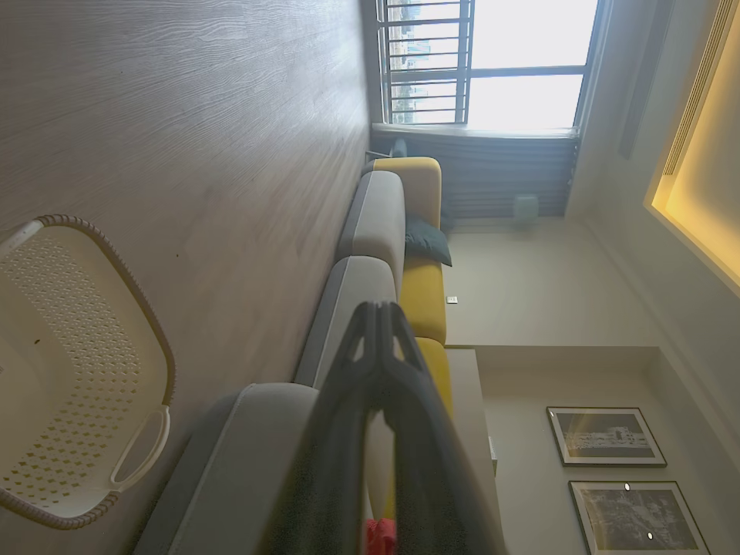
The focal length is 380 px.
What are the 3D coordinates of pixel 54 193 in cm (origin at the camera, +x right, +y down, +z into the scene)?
(-43.2, -11.5, 51.8)

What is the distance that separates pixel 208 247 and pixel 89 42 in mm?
443

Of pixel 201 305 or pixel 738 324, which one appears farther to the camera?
pixel 738 324

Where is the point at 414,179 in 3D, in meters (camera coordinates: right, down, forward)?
(0.342, -0.766, 2.894)

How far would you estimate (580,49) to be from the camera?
3206 mm

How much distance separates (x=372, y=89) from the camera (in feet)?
11.024

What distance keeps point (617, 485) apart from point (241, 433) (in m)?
2.105

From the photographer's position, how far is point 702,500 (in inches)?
71.26

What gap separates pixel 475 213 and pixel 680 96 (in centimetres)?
187.1

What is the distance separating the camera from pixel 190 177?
827 millimetres

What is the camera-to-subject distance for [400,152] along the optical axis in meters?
3.272

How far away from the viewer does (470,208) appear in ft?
12.404

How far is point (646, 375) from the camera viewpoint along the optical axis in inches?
95.68

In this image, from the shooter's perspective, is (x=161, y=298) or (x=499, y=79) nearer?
(x=161, y=298)

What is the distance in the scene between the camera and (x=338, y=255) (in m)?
2.039

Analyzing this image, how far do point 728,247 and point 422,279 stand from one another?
2068mm

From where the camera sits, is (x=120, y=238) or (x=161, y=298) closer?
(x=120, y=238)

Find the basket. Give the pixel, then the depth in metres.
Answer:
(14, 370), 0.458 metres
